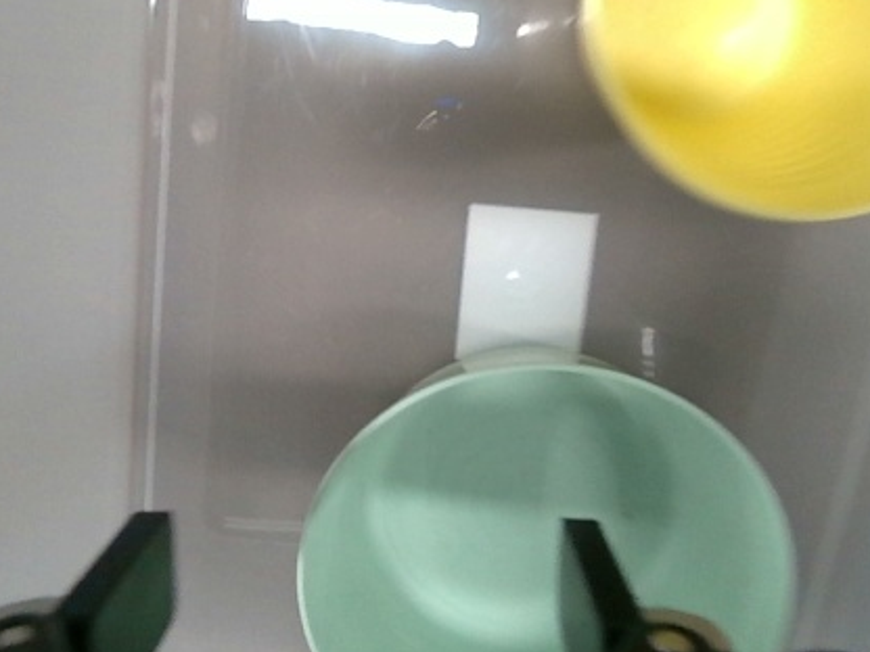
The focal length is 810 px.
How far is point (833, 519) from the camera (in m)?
0.239
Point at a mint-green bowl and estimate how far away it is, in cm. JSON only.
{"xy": [433, 527], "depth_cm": 24.8}
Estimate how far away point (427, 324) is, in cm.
23.3
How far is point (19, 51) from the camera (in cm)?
21.9
